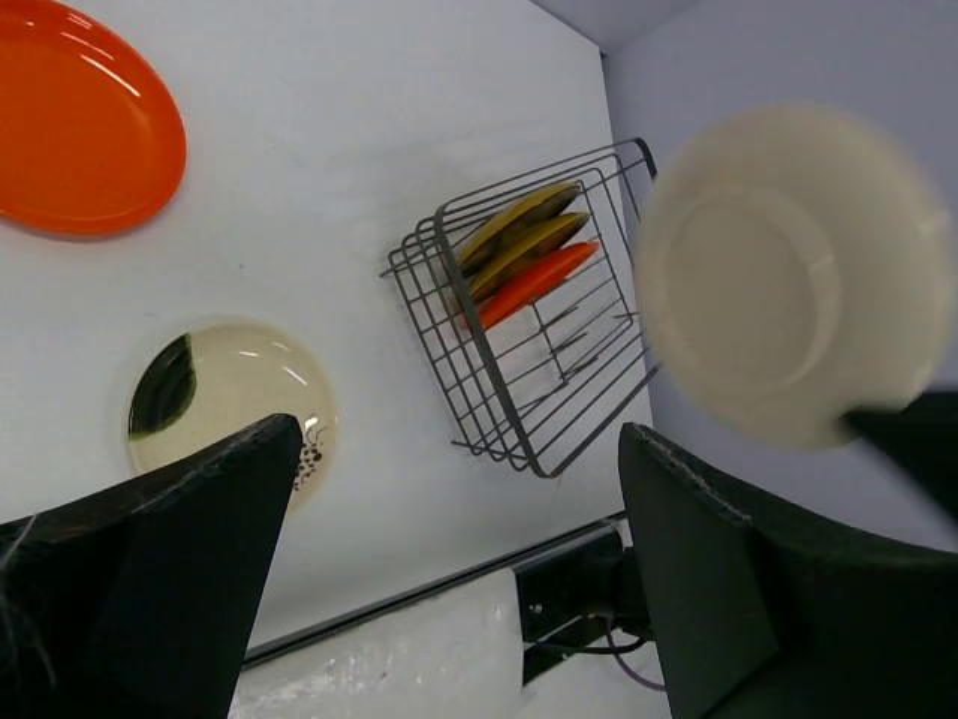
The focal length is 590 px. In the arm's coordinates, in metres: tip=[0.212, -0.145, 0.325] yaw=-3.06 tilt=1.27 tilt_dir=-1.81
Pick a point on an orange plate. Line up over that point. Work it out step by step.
Orange plate: at (92, 126)
Going straight down, the gripper lands at: (111, 475)
Offset right in the image ~ -0.046 m
Offset up in the image ~ 0.223 m
Image right, in the arm's axes = (cos(yaw), sin(yaw)) = (cos(-3.06), sin(-3.06)) = (-0.997, -0.082)
Image up, in the arm's axes = (-sin(yaw), cos(yaw)) = (0.082, -0.997)
Move = offset right * image right + offset up * image up = -0.046 * (-0.997, -0.082) + 0.223 * (0.082, -0.997) = (0.064, -0.219) m
Target = tip + move = (0.212, -0.145) + (0.064, -0.219) = (0.276, -0.364) m
Length of the move = sqrt(0.064**2 + (-0.219)**2) = 0.228 m
Already lined up (within 0.02 m)? 0.228 >= 0.02, so no
